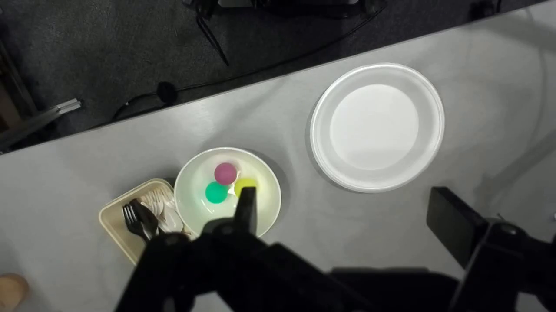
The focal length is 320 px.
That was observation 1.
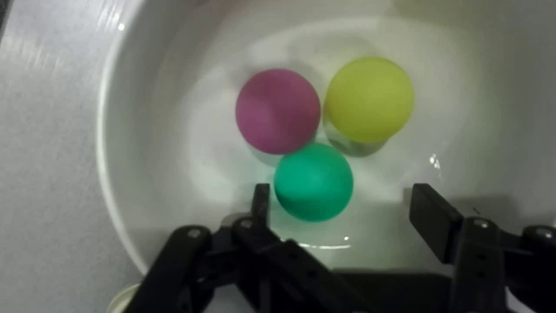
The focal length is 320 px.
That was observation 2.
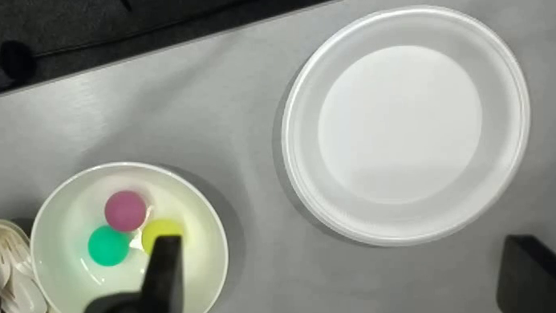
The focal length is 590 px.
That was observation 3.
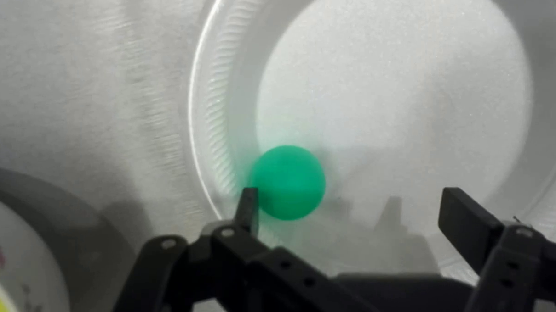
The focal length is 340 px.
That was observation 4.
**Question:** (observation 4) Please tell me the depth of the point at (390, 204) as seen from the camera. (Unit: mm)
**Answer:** 202 millimetres

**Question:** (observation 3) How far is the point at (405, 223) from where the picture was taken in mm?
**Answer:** 582 millimetres

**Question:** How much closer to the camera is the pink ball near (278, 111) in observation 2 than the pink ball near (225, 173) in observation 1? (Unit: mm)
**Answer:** 410 millimetres

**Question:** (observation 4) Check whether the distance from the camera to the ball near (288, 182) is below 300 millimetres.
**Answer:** Yes

